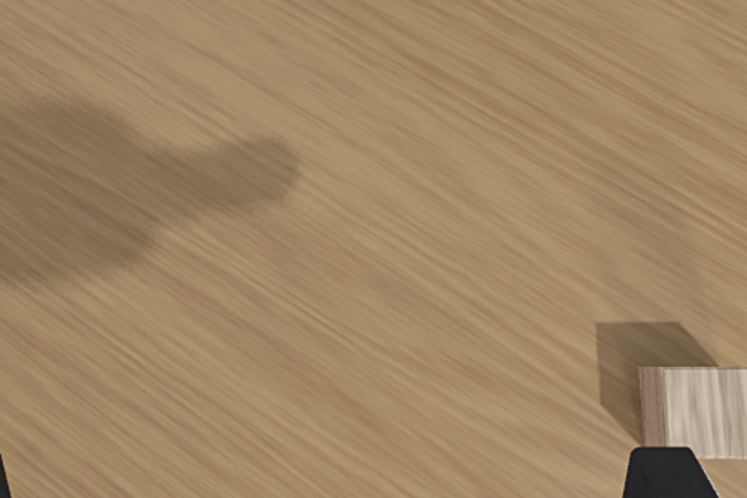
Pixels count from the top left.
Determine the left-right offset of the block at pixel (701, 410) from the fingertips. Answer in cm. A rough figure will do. right: 12
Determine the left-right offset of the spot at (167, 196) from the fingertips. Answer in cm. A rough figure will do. left: 7
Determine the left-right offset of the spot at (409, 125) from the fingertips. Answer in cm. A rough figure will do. right: 3
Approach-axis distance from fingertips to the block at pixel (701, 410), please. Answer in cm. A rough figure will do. 10
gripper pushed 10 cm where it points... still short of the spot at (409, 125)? yes
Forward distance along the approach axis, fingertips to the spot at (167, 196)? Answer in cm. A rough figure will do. 18
